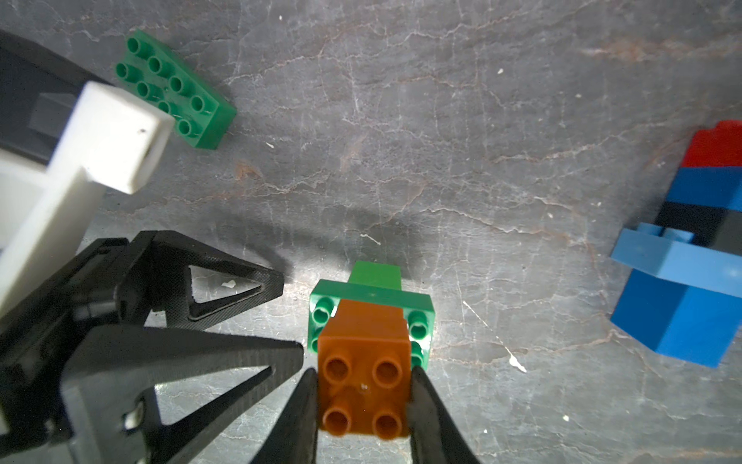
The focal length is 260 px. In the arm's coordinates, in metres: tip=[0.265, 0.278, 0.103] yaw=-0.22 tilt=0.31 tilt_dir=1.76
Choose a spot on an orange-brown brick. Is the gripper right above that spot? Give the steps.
Orange-brown brick: pixel (364, 347)
Where the gripper would land: (365, 379)
Error right in the image ≈ 0.000 m
Error up in the image ≈ 0.016 m
Image right, in the arm's axes = (cos(yaw), sin(yaw)) = (cos(-0.22), sin(-0.22)) = (0.976, -0.218)
Image up, in the arm's axes = (-sin(yaw), cos(yaw)) = (0.218, 0.976)
Move = error right × image right + error up × image up = 0.000 × (0.976, -0.218) + 0.016 × (0.218, 0.976) = (0.003, 0.016) m
Goal = tip + move = (0.265, 0.278) + (0.003, 0.016) = (0.268, 0.294) m
Length of the move = √(0.003² + 0.016²) = 0.016 m
Lined up (within 0.02 m)? 0.016 < 0.02, so yes
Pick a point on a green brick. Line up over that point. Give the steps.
Green brick: pixel (153, 73)
Where the gripper would land: (365, 379)
Error right in the image ≈ -0.136 m
Error up in the image ≈ 0.124 m
Image right, in the arm's axes = (cos(yaw), sin(yaw)) = (cos(-0.22), sin(-0.22)) = (0.976, -0.218)
Image up, in the arm's axes = (-sin(yaw), cos(yaw)) = (0.218, 0.976)
Move = error right × image right + error up × image up = -0.136 × (0.976, -0.218) + 0.124 × (0.218, 0.976) = (-0.106, 0.151) m
Goal = tip + move = (0.265, 0.278) + (-0.106, 0.151) = (0.159, 0.429) m
Length of the move = √((-0.106)² + 0.151²) = 0.184 m
Already lined up (within 0.02 m)? 0.184 ≥ 0.02, so no
